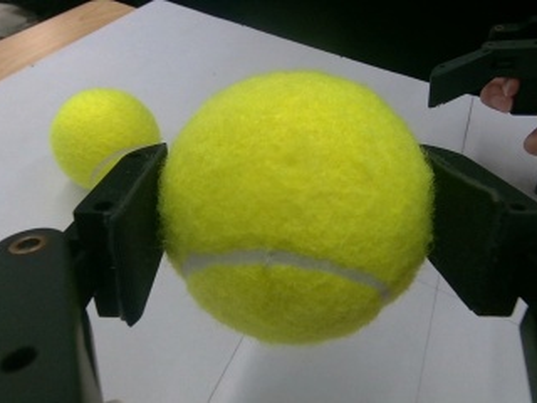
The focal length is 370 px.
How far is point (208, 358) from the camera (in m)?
0.186
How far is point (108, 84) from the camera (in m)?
0.336
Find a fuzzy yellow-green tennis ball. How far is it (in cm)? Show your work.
Pixel: (104, 126)
Endpoints: (55, 160), (140, 102)
Size in pixels = √((140 - 55)² + (160 - 102)²) = 103 px
Actual size ≈ 6.1 cm
Distance from the camera = focal length × actual size / size in pixels = 370 × 6.1 / 103 = 21.9 cm
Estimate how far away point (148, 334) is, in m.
0.191
